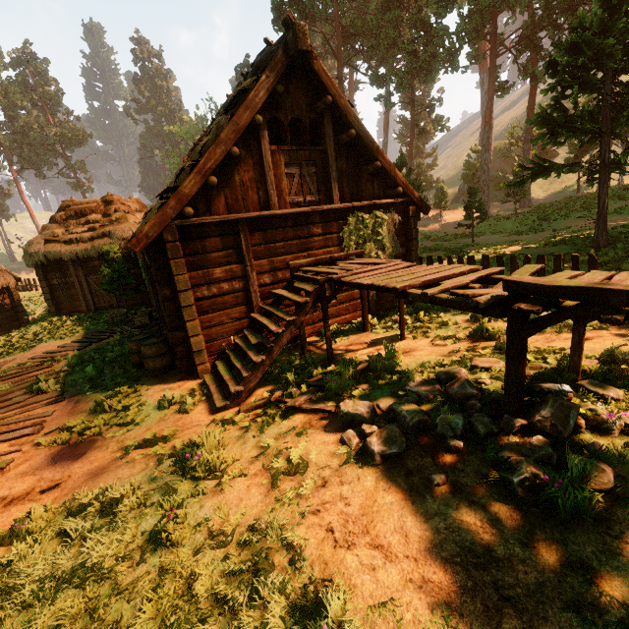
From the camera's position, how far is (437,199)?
32.5 m

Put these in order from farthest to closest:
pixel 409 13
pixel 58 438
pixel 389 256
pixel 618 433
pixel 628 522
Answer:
pixel 409 13 → pixel 389 256 → pixel 58 438 → pixel 618 433 → pixel 628 522

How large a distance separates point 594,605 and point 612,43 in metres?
14.1

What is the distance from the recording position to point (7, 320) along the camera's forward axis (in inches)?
770

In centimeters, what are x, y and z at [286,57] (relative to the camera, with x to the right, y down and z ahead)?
(-68, -625, 765)

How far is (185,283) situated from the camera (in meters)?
7.22

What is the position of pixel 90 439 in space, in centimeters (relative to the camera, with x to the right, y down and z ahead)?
(-411, 231, 579)

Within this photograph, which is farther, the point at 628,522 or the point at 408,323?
the point at 408,323

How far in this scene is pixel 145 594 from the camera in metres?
2.82

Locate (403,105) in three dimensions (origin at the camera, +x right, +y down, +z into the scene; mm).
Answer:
(14415, -33846, 50969)

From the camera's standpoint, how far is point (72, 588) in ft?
9.62

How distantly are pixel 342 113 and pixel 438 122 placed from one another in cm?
3036

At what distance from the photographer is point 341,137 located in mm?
9188

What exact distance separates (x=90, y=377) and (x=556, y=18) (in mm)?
37663

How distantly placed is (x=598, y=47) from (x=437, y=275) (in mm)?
9871

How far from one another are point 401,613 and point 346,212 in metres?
8.92

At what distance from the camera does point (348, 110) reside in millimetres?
8711

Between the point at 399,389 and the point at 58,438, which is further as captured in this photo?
the point at 58,438

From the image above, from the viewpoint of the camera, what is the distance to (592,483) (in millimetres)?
2936

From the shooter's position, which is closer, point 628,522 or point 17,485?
point 628,522

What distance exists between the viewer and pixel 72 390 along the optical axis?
802 cm

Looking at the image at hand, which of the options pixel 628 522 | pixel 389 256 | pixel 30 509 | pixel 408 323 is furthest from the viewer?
pixel 389 256

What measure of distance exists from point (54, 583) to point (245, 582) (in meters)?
1.84
